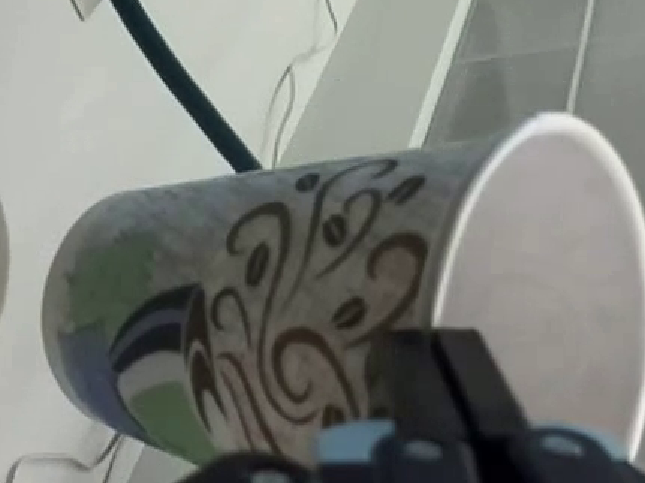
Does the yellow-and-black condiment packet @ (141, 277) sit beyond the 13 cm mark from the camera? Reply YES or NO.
The camera can't see the yellow-and-black condiment packet from here.
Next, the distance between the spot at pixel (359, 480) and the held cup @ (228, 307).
about 8.2 cm
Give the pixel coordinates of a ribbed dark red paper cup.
The camera can't see the ribbed dark red paper cup from here.
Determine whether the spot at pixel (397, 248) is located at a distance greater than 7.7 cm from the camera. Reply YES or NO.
YES
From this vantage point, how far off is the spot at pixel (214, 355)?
about 20.8 cm
